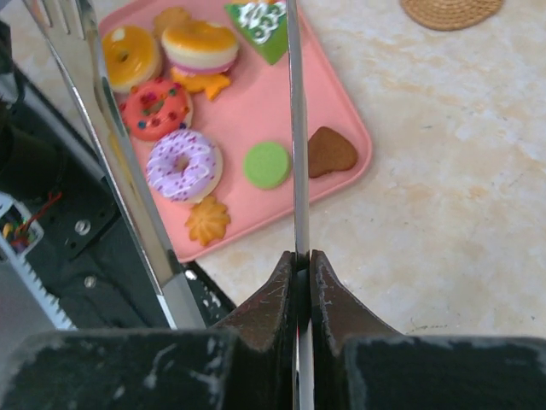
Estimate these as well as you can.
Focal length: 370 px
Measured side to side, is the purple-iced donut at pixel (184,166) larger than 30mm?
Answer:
Yes
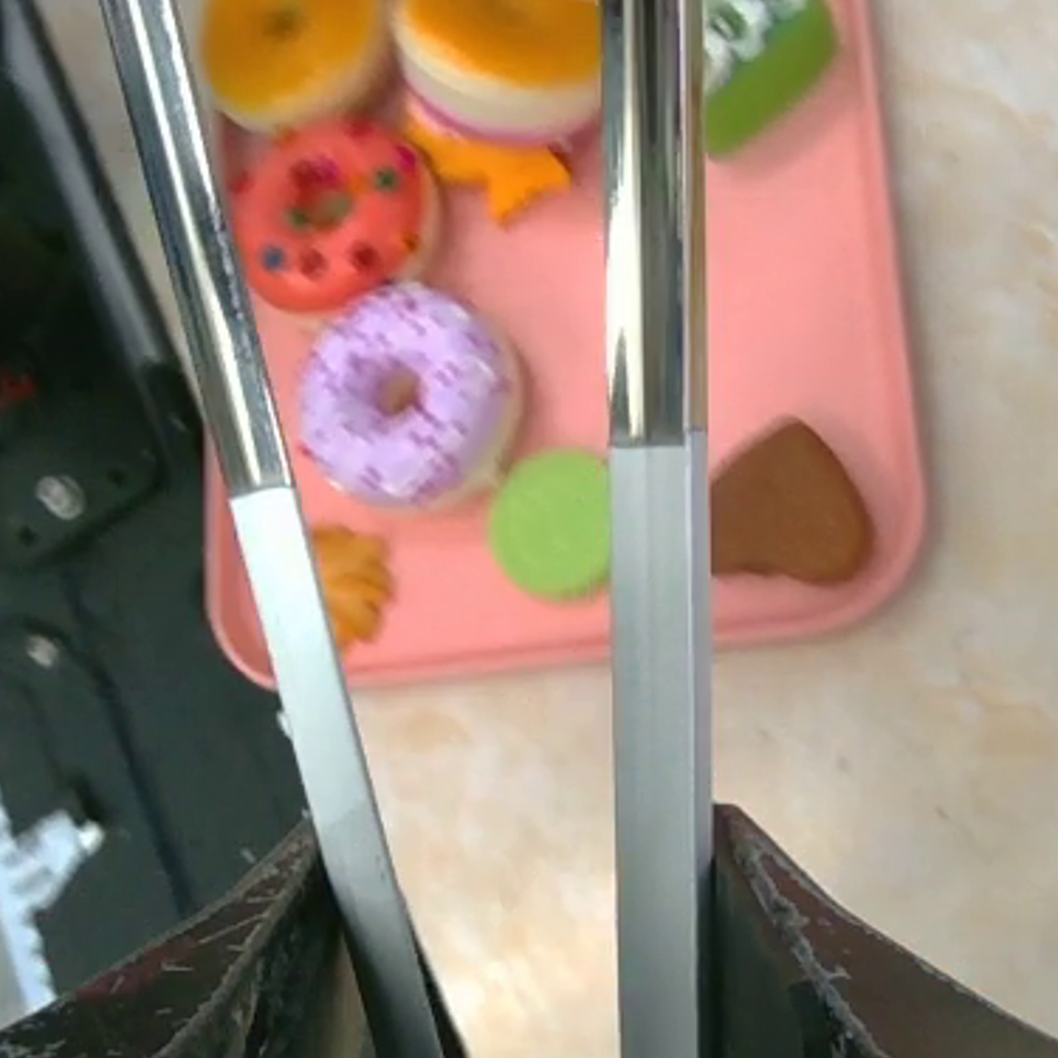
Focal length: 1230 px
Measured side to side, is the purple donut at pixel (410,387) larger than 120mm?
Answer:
No
